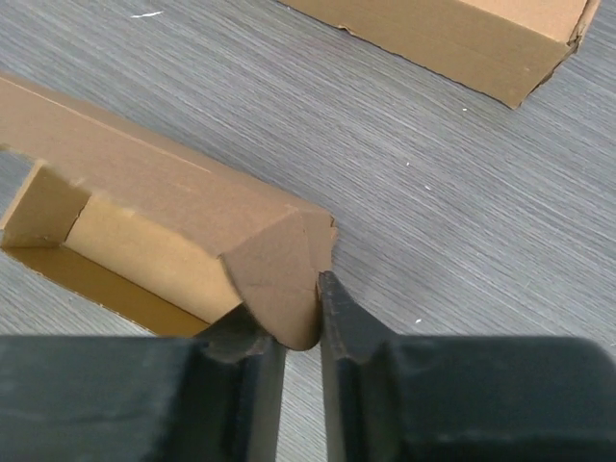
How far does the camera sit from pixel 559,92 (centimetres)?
Roughly 26.6 centimetres.

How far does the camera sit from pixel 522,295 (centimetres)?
Roughly 24.6 centimetres.

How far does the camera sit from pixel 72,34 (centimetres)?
Roughly 29.6 centimetres.

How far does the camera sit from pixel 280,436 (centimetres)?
Roughly 7.2 centimetres.

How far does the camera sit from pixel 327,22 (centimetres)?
Roughly 28.1 centimetres.

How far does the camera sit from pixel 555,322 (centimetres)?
Roughly 24.3 centimetres.

